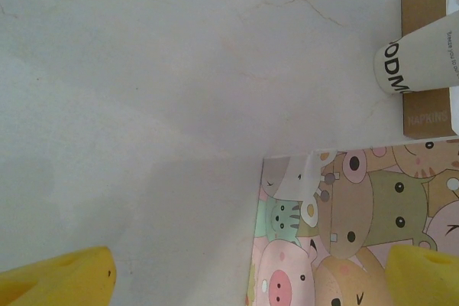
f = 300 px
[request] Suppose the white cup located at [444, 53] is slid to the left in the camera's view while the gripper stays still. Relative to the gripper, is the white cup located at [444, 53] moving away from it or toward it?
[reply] toward it
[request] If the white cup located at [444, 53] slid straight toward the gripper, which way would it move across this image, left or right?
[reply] left
